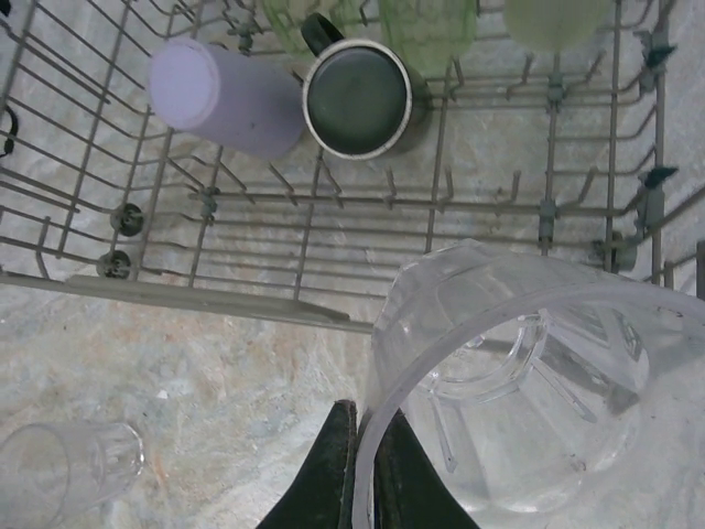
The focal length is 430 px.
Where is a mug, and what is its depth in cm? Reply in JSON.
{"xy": [366, 101], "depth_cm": 29.7}
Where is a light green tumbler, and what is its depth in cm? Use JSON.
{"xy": [426, 32], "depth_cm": 33.9}
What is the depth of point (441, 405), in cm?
16.1
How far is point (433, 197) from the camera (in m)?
0.39
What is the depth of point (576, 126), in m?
0.37
